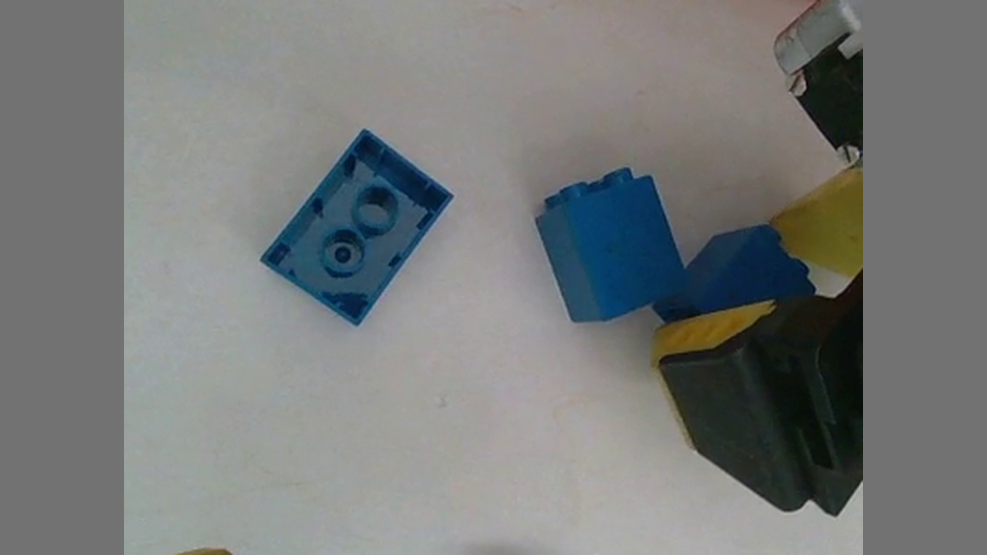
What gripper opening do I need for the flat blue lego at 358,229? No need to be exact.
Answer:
about 3 cm
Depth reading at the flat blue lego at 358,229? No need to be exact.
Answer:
about 20 cm
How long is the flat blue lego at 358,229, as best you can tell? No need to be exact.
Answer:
about 5 cm
